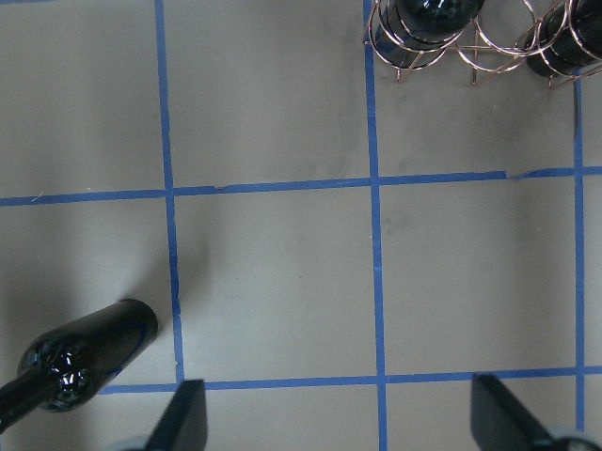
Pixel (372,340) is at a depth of 53.1 centimetres.
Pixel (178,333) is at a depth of 53.7 centimetres.
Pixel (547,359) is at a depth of 52.7 centimetres.
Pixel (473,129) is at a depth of 51.4 centimetres.
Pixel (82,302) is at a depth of 53.8 centimetres.
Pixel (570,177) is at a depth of 51.4 centimetres.
